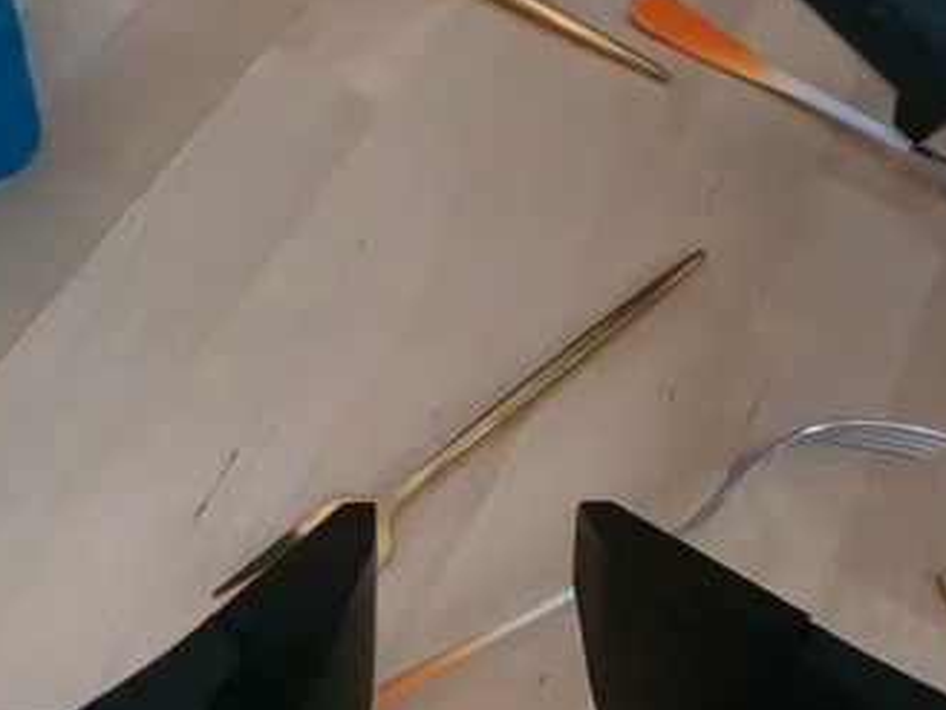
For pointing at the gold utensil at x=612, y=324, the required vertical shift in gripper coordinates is down.
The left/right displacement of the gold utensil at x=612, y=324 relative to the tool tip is 6 cm to the right.
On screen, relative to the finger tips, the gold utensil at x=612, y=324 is higher.
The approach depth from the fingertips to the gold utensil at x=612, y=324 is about 18 cm.
